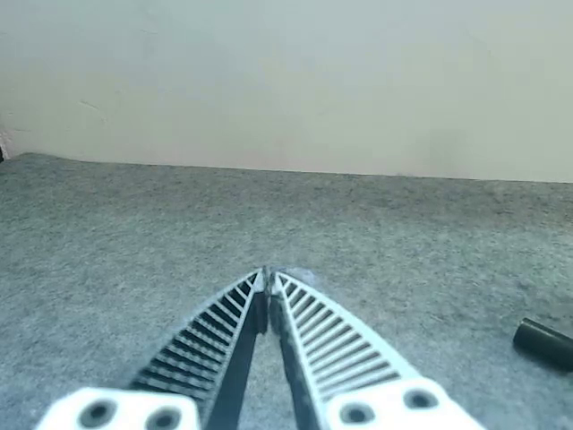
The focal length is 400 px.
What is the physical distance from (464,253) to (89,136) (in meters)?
0.454

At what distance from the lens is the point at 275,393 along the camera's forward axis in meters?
0.237

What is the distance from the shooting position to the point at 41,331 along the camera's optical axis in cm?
28.6

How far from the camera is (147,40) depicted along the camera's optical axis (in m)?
0.436

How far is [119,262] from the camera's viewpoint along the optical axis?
34.9 cm

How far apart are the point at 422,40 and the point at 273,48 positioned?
146mm

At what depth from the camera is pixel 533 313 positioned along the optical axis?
28.1cm

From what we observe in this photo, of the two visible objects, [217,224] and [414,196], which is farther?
[414,196]

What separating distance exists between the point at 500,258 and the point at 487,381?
127 mm

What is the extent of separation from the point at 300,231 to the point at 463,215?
15.8 cm

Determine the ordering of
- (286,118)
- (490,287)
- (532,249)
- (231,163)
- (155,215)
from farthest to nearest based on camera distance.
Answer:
(231,163)
(286,118)
(155,215)
(532,249)
(490,287)

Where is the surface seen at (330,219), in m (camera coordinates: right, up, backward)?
(0.043, -0.004, -0.393)

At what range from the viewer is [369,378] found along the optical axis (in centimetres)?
8.3

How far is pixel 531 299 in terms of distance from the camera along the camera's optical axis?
292 millimetres

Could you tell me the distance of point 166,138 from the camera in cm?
49.5

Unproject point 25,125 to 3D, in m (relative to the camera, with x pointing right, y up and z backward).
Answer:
(-0.338, 0.115, -0.524)

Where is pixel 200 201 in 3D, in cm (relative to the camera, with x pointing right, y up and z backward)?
(-9.2, 1.5, -43.2)

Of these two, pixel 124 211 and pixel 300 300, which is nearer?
pixel 300 300

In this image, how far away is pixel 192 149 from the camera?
0.496 metres

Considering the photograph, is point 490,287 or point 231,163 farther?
point 231,163

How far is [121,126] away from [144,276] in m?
0.246

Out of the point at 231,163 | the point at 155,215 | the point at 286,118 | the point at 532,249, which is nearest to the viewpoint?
the point at 532,249

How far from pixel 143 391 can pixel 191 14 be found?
0.416 m
